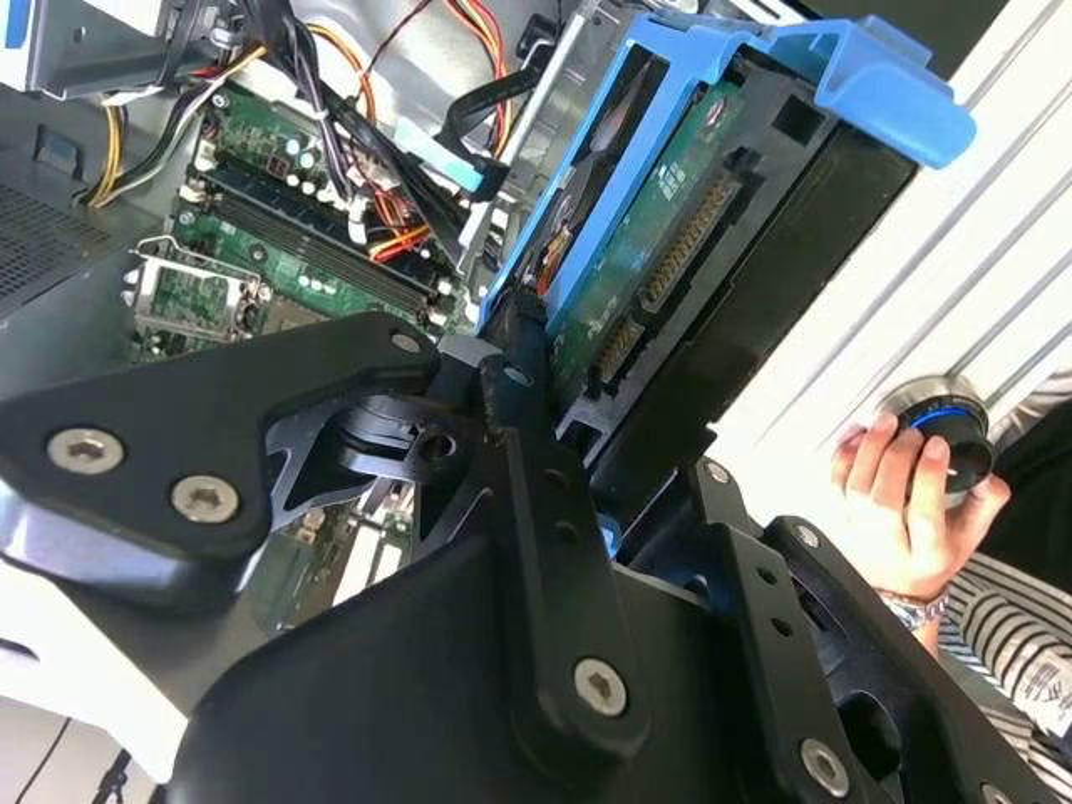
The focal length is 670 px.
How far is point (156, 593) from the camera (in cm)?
6.2
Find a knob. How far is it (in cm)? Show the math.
Location: (940, 406)
Edge pixels: (914, 380), (985, 476)
Apparent span = √((985 − 914)² + (476 − 380)²) = 119 px
Real span ≈ 7.4 cm
Depth = focal length × real span / apparent span = 670 × 7.4 / 119 = 41.7 cm
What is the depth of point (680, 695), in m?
0.075
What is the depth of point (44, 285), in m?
0.305
